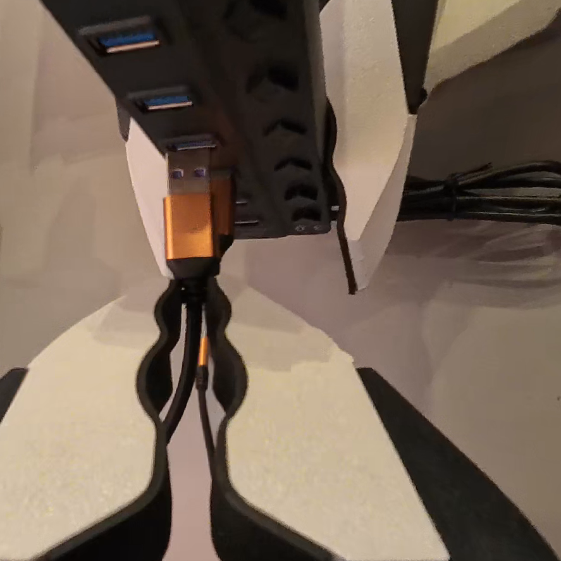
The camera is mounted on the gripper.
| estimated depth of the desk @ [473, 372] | 26 centimetres |
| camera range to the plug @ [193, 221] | 13 centimetres |
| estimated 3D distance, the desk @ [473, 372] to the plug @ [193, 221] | 18 centimetres |
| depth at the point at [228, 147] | 14 centimetres |
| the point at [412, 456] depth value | 8 centimetres |
